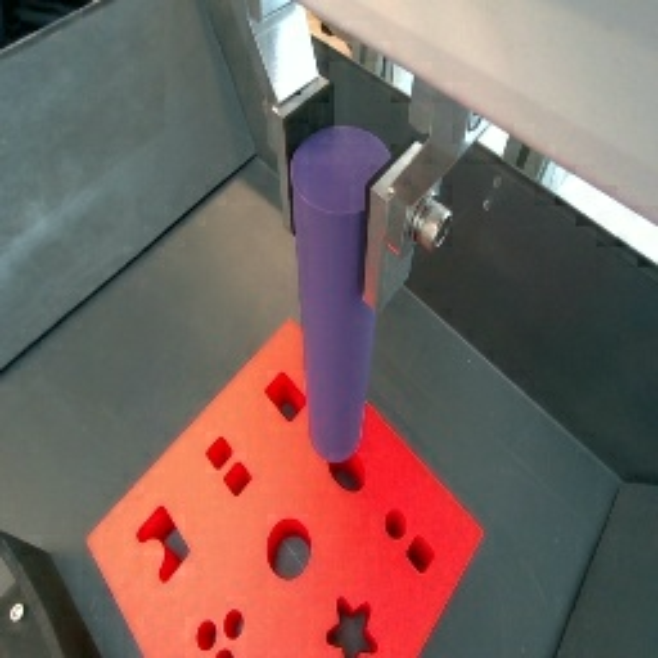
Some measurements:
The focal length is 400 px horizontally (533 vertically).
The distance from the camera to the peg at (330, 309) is 6 in.
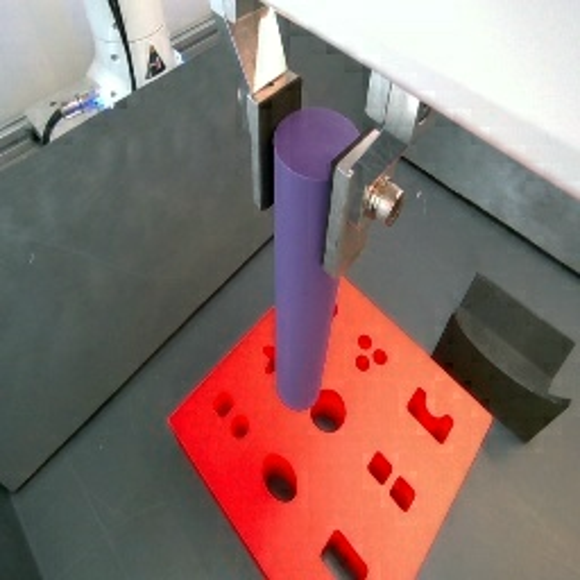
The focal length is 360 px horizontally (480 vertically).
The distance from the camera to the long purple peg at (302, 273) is 6 in.
